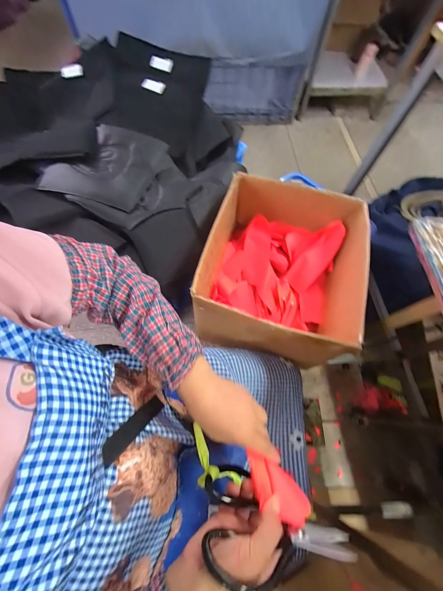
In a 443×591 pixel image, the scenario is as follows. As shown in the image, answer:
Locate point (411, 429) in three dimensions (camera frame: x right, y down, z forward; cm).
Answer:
(62.0, 43.9, 79.3)

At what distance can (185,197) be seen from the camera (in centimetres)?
66.7

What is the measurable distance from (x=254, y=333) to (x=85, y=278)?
338 millimetres

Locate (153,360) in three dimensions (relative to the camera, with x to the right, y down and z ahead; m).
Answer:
(-0.093, 0.089, 0.323)

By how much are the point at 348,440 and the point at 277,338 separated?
69.5cm

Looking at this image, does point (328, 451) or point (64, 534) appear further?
point (328, 451)

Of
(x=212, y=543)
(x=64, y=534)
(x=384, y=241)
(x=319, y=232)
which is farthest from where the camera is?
(x=384, y=241)

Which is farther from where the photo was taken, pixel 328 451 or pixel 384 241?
pixel 384 241

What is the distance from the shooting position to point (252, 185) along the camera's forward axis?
2.100 ft

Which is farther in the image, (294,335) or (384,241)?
(384,241)

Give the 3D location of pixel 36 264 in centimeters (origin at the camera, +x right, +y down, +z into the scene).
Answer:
(-17.4, -2.9, 22.3)

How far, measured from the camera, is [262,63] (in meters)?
1.423

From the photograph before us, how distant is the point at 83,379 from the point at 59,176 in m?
0.704

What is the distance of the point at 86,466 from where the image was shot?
20.1 cm

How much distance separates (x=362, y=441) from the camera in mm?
864

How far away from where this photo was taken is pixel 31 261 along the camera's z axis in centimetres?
22.0

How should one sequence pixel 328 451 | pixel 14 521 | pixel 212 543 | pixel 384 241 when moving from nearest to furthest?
1. pixel 14 521
2. pixel 212 543
3. pixel 328 451
4. pixel 384 241

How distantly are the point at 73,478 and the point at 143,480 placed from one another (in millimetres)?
132

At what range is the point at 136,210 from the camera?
2.071ft

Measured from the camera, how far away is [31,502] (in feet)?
0.541

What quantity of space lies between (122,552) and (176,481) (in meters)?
0.101

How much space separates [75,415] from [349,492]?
1.032 metres

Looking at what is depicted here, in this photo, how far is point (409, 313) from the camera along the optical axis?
0.430 metres
